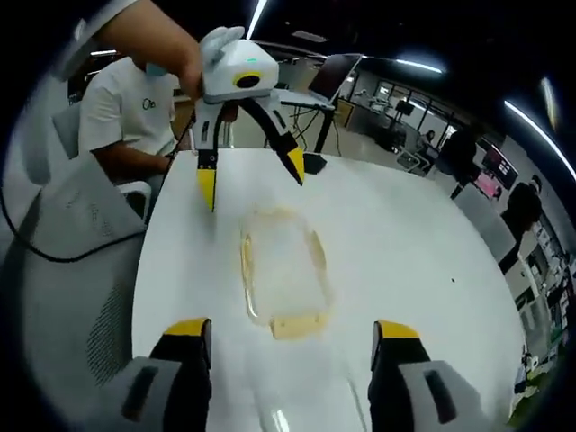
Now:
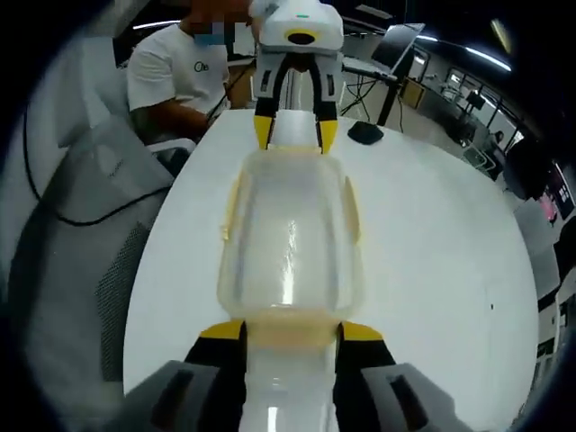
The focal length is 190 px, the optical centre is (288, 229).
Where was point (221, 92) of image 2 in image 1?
[168, 131]
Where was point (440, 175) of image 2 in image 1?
[380, 188]
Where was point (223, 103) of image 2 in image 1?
[171, 142]
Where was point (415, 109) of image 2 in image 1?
[345, 127]
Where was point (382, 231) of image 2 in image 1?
[344, 246]
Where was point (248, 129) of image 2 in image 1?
hidden
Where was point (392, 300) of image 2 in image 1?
[368, 297]
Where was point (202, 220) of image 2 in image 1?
[186, 262]
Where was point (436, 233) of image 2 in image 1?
[388, 238]
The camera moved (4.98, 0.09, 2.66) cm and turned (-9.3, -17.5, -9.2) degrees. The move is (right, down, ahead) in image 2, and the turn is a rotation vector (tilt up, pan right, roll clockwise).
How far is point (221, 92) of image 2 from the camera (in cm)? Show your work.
Same point in image 1: (168, 131)
Lens distortion: too large to triangulate
Depth ~ 60.8 cm
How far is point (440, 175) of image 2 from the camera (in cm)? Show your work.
Same point in image 1: (380, 188)
Lens distortion: too large to triangulate
Depth ~ 35.5 cm
